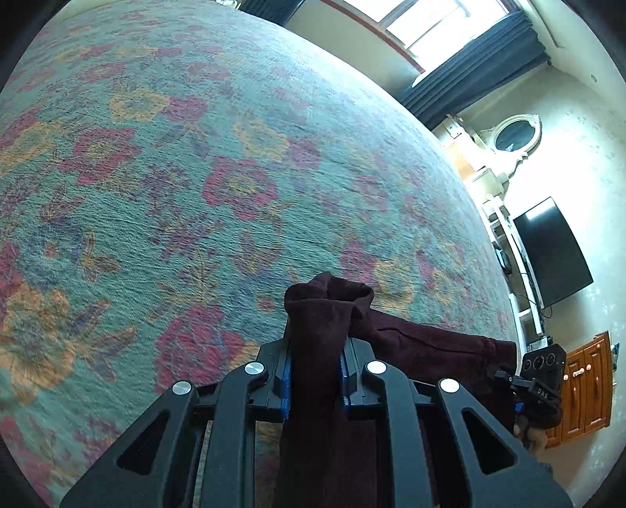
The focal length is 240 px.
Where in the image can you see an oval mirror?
(513, 137)

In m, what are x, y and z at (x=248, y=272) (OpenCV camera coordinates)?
(-0.045, 0.006, 0.160)

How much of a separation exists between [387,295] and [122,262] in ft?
0.757

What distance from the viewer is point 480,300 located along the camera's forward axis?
17.24 inches

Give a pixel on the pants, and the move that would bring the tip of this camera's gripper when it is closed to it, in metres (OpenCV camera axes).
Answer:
(317,336), offset (0.002, -0.003, -0.029)

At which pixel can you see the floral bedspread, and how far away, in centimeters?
[196, 176], 16.5 centimeters

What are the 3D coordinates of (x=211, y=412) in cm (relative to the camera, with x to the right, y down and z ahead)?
(-3.3, 4.9, 6.2)

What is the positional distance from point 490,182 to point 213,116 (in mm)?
2391

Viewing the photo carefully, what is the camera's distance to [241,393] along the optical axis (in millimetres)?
65

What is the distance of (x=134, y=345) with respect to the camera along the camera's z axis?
0.097m

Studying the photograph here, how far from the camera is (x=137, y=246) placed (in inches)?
4.71

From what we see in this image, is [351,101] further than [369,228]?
Yes

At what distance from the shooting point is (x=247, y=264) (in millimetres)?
162

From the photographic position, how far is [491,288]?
1.812 ft

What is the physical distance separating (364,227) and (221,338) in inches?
7.66

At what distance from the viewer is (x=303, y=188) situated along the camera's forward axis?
233mm

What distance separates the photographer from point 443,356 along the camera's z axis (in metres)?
0.203

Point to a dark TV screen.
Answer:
(552, 250)

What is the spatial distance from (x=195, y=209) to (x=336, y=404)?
15.1 centimetres

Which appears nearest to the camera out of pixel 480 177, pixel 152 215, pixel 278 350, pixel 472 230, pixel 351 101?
pixel 278 350

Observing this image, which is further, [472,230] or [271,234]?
[472,230]

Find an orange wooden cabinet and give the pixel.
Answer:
(587,387)
